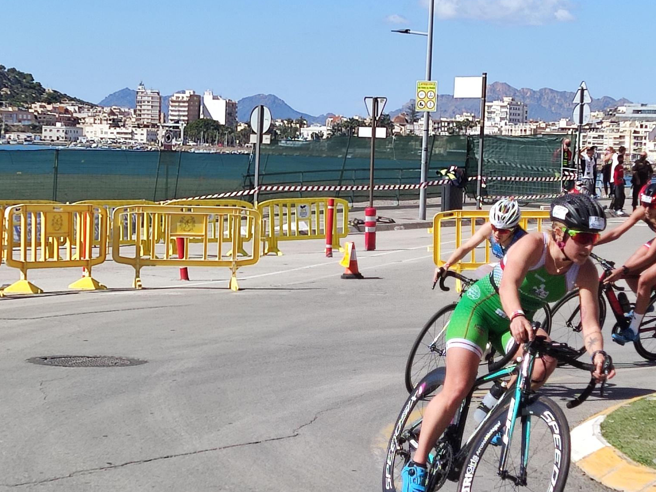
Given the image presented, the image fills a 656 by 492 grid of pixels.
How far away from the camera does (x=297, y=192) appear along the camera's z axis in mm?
37475

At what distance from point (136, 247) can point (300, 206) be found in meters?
6.52

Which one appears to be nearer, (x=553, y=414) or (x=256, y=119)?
(x=553, y=414)

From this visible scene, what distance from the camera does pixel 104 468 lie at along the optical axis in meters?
6.75

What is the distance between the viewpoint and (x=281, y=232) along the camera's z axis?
890 inches

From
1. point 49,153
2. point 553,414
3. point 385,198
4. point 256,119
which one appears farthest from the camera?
point 385,198

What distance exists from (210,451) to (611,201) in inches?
1159

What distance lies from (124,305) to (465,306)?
9122mm

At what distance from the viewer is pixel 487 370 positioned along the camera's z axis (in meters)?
8.91

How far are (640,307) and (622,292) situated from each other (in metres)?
0.22

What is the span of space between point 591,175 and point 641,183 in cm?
449

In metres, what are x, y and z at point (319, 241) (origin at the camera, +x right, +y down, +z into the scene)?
(-0.19, -0.10, 25.86)

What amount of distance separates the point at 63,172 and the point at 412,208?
11.7 metres

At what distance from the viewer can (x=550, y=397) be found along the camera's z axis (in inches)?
360

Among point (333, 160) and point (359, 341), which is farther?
point (333, 160)

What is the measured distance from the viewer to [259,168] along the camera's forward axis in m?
37.6

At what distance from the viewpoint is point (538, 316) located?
978cm

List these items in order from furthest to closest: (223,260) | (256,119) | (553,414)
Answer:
(256,119), (223,260), (553,414)

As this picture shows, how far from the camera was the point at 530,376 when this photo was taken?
5.06 metres

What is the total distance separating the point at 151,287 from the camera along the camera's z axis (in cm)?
1659

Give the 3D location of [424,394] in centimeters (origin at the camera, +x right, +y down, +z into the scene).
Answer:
(54, 82, 603)

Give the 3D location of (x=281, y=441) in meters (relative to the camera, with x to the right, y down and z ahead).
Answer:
(-0.33, 1.36, 7.56)

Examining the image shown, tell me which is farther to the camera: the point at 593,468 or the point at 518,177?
the point at 518,177
